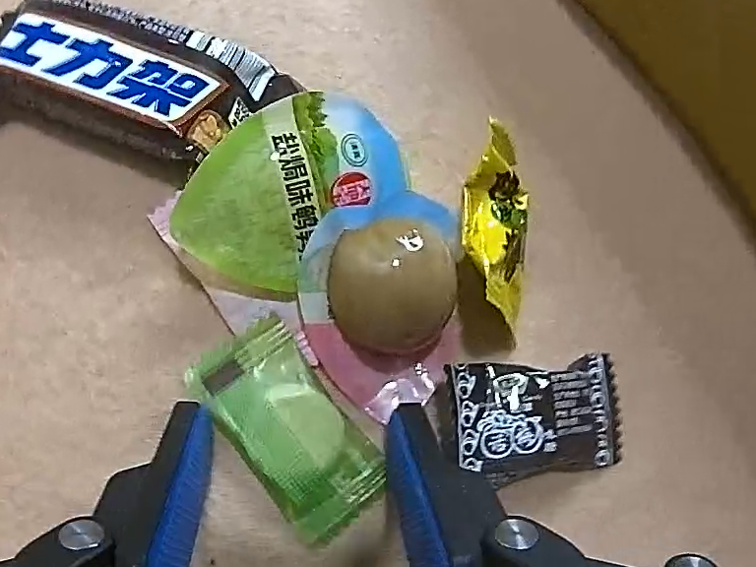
If I push the black packet at <510, 420> from its left side, will it move toward the centre or away from the centre of the photo?
Answer: Away from the centre
If the light green candy packet at <313, 461> were moved to the other side of the black packet at <510, 420>, which way would it travel in the picture, left or right?
Answer: Right
Trading the positions of the light green candy packet at <313, 461> and the yellow packet at <494, 212>, which of them, the light green candy packet at <313, 461> or the yellow packet at <494, 212>, moves to the right?
Answer: The light green candy packet
A scanner reads this picture one horizontal line at a time, beginning with the top line. Which of the yellow packet at <494, 212> or the black packet at <510, 420> does it reach first?
Answer: The yellow packet
